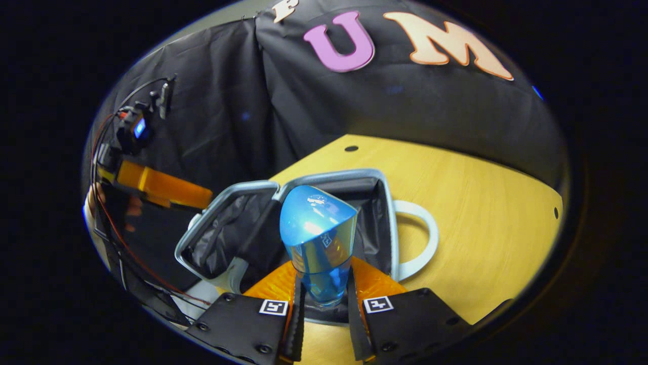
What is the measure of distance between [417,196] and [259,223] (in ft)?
1.080

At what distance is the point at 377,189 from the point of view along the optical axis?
311 mm

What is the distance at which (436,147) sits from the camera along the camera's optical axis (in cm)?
43.5

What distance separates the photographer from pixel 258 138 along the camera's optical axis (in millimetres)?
827

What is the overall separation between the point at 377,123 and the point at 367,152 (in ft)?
0.467

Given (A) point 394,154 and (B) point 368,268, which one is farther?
(A) point 394,154

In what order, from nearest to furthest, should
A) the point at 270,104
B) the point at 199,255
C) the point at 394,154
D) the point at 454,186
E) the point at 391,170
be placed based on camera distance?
the point at 199,255 < the point at 454,186 < the point at 391,170 < the point at 394,154 < the point at 270,104

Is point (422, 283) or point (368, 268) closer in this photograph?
point (368, 268)

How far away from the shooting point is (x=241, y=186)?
0.436 metres

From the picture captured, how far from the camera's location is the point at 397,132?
50.4cm

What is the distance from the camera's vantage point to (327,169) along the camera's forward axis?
51.8 centimetres

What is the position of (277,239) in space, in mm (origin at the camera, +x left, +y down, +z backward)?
(84, 107, -274)

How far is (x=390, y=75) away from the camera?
354 millimetres

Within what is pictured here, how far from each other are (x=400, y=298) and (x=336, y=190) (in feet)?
0.981

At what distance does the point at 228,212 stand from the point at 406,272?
42.3 centimetres

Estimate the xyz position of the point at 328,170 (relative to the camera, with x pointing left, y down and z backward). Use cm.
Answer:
(-1.7, -6.2, -50.9)

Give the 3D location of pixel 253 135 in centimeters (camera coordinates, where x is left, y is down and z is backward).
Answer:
(39.1, -33.3, -80.6)

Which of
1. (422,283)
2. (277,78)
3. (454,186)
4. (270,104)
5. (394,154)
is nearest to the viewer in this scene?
(422,283)

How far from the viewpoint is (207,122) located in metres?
0.615

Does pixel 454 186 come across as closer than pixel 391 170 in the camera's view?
Yes

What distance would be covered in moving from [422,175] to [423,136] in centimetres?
19.5

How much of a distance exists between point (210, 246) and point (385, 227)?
357mm

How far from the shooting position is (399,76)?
0.338 meters
